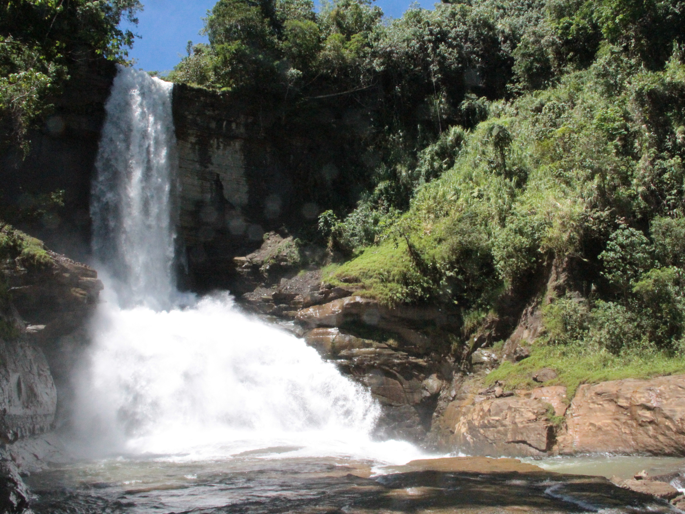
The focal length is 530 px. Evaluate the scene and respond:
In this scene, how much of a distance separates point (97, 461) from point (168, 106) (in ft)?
48.8

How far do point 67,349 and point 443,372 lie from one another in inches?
422

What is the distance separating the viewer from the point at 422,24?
25.1 meters

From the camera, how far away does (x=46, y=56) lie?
61.3ft

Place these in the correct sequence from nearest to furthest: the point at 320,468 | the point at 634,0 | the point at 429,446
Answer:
the point at 320,468 < the point at 429,446 < the point at 634,0

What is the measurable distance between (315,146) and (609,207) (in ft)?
46.1

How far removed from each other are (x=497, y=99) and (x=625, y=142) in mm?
10253

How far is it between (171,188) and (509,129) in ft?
45.2

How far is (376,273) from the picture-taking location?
658 inches

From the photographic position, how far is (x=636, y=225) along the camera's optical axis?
14028mm

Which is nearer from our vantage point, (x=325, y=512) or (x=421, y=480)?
(x=325, y=512)

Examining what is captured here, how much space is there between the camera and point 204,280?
22085mm

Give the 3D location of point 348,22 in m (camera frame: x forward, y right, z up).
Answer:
(27.59, 0.31, 12.30)

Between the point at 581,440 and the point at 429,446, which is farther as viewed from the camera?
the point at 429,446

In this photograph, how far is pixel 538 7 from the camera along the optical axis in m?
25.5

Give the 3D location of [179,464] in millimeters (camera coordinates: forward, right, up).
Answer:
(11058, -3416, -4341)

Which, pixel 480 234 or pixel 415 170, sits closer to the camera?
pixel 480 234

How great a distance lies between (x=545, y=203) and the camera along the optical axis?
590 inches

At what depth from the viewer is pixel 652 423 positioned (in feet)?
32.3

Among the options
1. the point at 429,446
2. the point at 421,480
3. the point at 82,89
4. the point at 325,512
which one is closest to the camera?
the point at 325,512

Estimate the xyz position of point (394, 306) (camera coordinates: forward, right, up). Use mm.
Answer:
(15901, 1576, -1508)

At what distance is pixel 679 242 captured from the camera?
12.8 meters

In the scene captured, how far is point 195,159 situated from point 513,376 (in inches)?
615
